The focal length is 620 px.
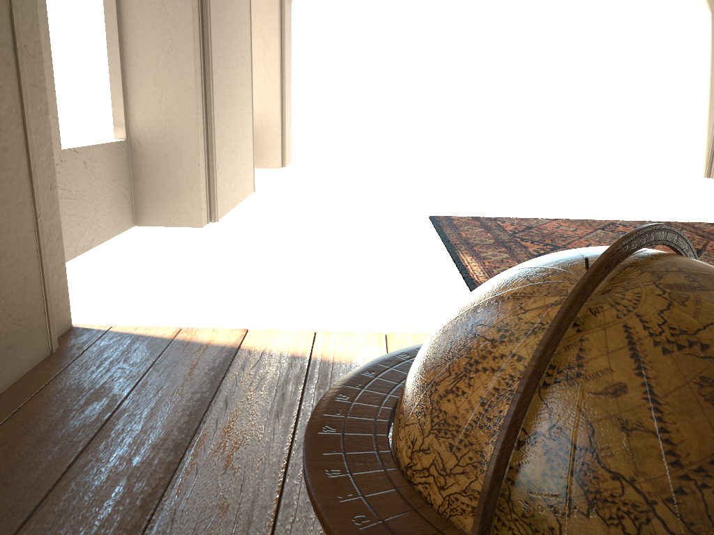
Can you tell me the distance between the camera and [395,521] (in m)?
1.03

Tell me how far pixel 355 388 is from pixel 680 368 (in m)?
0.77

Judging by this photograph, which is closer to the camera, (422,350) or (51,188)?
(422,350)

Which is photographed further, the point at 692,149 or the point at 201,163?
the point at 692,149

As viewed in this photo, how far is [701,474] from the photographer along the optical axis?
86 centimetres

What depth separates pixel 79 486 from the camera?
2.72 meters

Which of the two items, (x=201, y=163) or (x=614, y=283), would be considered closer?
(x=614, y=283)

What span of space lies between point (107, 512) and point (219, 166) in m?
6.86

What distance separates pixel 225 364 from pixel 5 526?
5.60 feet

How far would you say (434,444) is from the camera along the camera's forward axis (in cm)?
109

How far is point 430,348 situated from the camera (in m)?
1.25

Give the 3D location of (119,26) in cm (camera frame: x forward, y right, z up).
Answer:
(762, -293, 313)

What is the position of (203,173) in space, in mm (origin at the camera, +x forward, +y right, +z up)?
(8277, -2058, 1430)

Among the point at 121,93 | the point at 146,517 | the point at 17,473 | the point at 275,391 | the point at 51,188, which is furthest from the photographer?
the point at 121,93

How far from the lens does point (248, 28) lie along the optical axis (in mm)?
10709

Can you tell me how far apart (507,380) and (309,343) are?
344cm

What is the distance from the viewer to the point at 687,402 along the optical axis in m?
0.90

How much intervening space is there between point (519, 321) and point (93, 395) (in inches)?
123

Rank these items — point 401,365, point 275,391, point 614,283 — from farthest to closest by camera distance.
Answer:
1. point 275,391
2. point 401,365
3. point 614,283

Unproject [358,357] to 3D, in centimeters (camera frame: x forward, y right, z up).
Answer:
(419, 1, -53)

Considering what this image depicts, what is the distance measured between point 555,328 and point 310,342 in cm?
353

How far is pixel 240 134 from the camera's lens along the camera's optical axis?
1029 cm

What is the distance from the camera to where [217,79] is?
8583 mm
